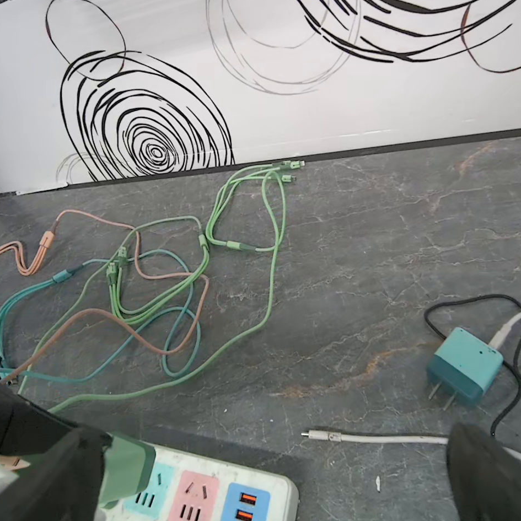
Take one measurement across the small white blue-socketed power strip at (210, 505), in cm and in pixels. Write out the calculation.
Real span ≈ 14.6 cm
Endpoints: (115, 505), (297, 505)
Span in the image = 297 − 115 = 182 px
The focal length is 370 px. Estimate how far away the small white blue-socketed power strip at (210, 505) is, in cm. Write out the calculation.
Distance = focal length × real span ÷ span in the image = 370 × 14.6 ÷ 182 = 29.7 cm
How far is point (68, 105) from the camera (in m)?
0.644
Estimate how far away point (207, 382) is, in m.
0.373
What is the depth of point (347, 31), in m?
0.471
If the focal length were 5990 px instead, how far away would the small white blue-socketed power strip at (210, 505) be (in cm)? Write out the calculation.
Distance = focal length × real span ÷ span in the image = 5990 × 14.6 ÷ 182 = 480.5 cm
